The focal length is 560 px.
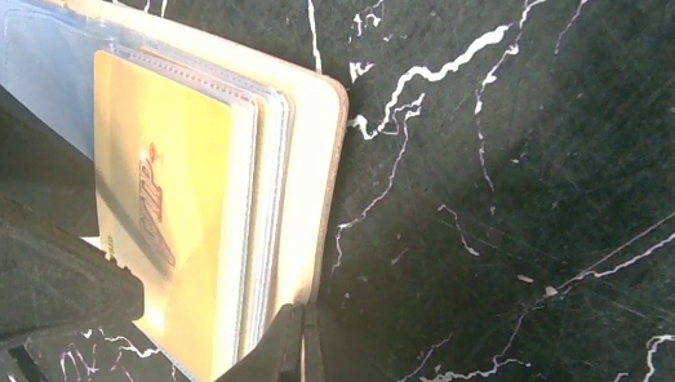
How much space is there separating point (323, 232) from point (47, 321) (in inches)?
2.85

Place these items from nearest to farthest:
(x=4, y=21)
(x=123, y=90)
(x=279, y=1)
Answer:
(x=279, y=1) < (x=123, y=90) < (x=4, y=21)

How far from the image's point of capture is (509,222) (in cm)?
11.4

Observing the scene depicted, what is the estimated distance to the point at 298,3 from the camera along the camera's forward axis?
0.419 ft

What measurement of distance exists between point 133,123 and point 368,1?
0.074 m

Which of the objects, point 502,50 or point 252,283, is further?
point 252,283

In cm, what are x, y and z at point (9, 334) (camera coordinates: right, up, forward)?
(-8.0, -3.5, 12.9)

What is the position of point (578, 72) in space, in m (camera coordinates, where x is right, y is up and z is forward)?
(0.041, 0.020, 0.100)

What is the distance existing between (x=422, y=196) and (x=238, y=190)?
0.145 ft

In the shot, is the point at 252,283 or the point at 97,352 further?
the point at 97,352

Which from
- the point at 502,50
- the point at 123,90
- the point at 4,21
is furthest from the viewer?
the point at 4,21

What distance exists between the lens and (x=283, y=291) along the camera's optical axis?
14.8 cm

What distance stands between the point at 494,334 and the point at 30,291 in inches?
4.24

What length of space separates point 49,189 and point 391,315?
10.9cm

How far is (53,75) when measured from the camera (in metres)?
0.176

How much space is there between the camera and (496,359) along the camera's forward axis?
0.407ft

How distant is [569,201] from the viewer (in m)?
0.107

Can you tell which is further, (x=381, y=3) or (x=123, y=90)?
(x=123, y=90)

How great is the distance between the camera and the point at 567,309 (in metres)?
0.112

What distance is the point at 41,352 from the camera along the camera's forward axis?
0.868 feet

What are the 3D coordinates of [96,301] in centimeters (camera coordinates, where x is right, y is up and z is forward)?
(-6.1, -2.8, 13.6)

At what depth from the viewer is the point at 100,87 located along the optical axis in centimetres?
15.8
